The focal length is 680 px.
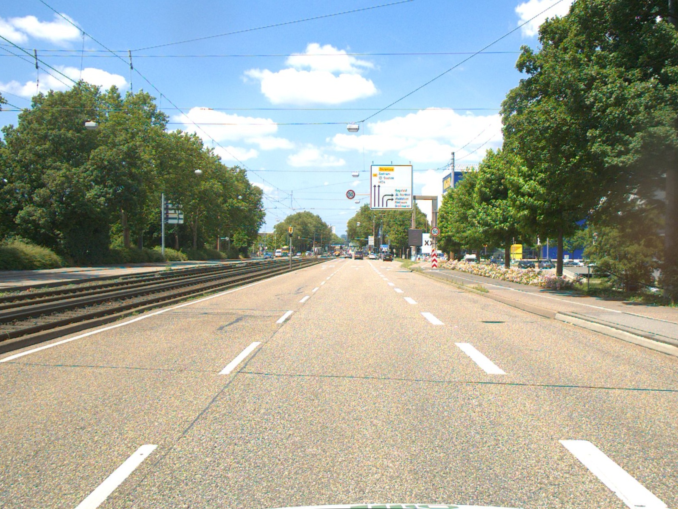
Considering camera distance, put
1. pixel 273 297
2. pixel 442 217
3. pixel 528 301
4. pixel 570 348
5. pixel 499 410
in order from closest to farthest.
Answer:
1. pixel 499 410
2. pixel 570 348
3. pixel 528 301
4. pixel 273 297
5. pixel 442 217

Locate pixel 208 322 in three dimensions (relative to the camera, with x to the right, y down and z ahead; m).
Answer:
(-2.54, 1.26, 13.46)

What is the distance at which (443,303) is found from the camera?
62.6ft

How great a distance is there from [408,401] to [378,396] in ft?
1.10

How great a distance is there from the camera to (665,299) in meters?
18.5

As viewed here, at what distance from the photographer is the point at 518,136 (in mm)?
23622

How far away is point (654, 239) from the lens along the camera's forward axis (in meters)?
21.7

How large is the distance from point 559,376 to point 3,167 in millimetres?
55354

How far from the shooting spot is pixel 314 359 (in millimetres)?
9094

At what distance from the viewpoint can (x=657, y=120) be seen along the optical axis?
1750cm

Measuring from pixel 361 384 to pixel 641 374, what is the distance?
345 cm

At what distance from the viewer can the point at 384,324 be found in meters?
13.5

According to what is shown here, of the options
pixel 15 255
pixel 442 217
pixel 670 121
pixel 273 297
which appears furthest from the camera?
pixel 442 217

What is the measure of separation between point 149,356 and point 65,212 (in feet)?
161

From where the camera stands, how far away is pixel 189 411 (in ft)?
20.3

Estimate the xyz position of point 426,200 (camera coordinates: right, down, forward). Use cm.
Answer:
(713, -415, 5552)

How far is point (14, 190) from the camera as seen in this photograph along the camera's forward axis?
52.8m

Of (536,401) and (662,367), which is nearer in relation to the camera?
(536,401)

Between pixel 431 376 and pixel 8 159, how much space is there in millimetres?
51524

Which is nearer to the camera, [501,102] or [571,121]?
[571,121]

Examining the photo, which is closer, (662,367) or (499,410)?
(499,410)

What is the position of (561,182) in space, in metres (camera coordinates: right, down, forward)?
(8.31, -2.55, 25.19)

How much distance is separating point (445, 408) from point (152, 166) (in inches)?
2454
